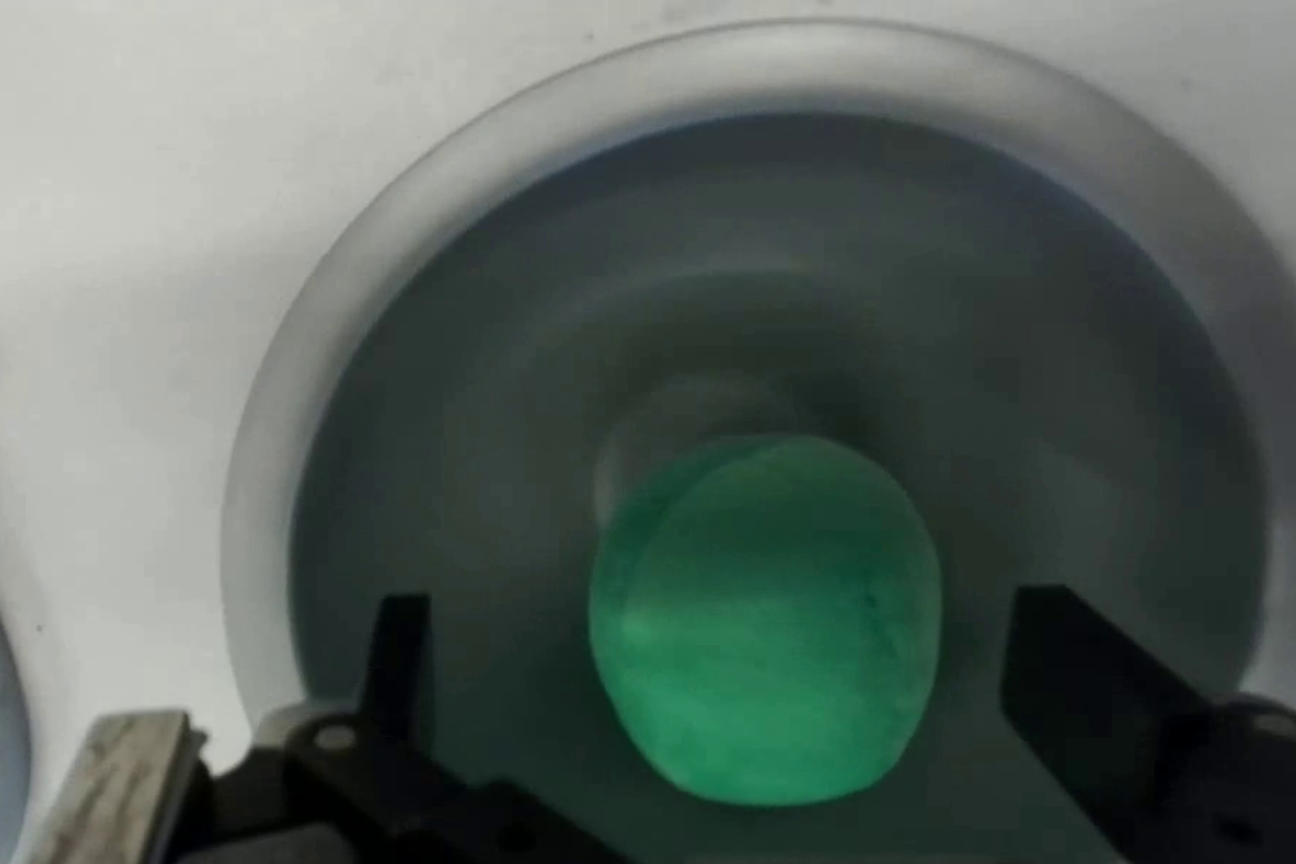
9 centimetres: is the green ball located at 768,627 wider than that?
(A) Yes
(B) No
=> (B) No
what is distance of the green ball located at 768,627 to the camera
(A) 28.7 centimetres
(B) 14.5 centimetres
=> (B) 14.5 centimetres
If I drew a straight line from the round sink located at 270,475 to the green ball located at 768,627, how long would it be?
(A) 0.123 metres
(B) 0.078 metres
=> (B) 0.078 metres
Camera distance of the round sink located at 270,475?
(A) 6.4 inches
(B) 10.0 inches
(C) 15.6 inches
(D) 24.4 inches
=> (A) 6.4 inches
